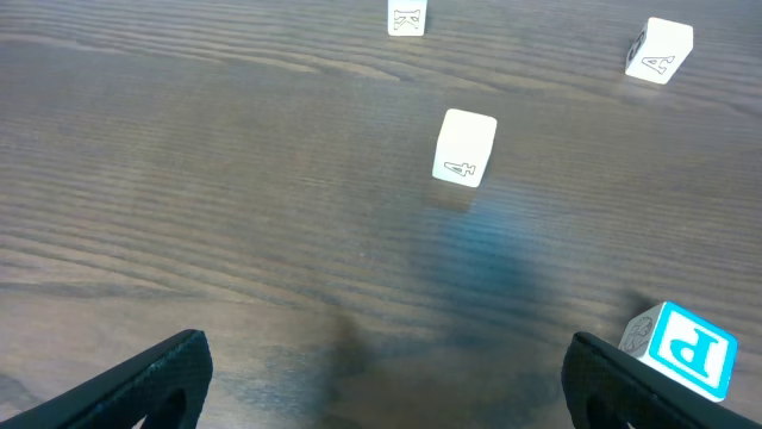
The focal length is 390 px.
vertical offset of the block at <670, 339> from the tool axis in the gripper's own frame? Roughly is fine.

Down 43 millimeters

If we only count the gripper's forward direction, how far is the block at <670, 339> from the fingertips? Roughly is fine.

49 millimeters

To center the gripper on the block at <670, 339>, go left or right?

Right

